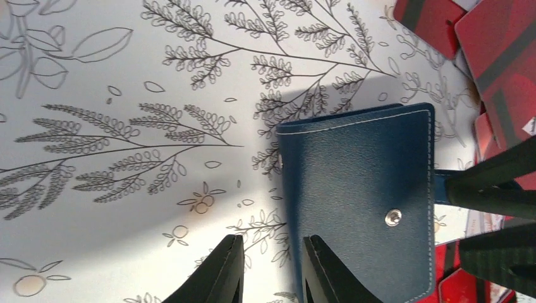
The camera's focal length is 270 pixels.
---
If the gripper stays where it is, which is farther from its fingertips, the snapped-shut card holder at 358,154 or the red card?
red card
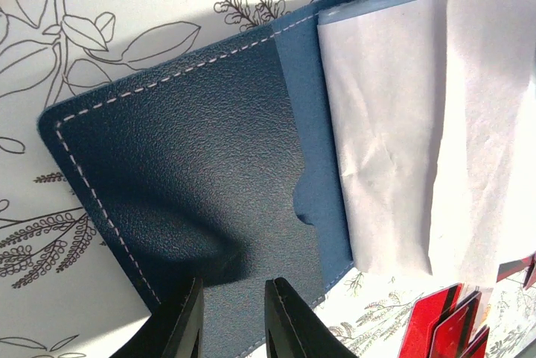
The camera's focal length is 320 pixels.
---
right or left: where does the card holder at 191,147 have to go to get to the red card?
right
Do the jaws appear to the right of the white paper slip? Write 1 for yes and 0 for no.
0
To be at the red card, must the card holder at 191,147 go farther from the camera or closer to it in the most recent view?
farther
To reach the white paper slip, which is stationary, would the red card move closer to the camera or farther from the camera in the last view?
closer
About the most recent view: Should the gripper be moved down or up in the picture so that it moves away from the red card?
up
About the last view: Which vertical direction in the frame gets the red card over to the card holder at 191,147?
up
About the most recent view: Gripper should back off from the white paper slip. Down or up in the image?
down
